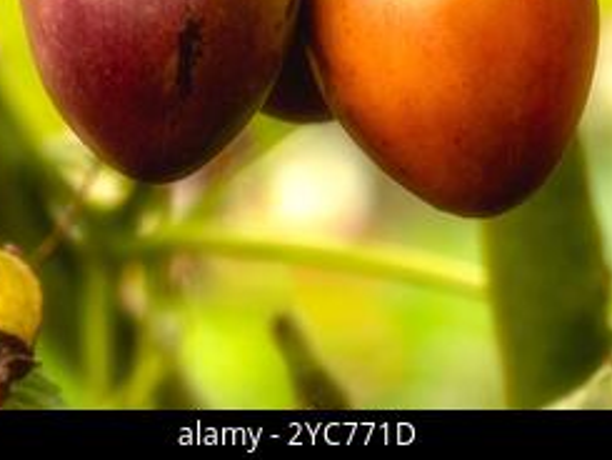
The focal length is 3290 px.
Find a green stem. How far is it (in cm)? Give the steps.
Position in the image: (313, 256)
Edge pixels: (121, 243), (483, 278)
Span in pixels = √((483 - 121)² + (278 - 243)²) = 364 px
True span ≈ 7.7 cm
Distance from the camera = focal length × true span / span in pixels = 3290 × 7.7 / 364 = 69.6 cm
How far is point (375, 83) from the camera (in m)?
0.47
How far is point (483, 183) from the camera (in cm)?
47.9
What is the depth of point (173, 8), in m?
0.47
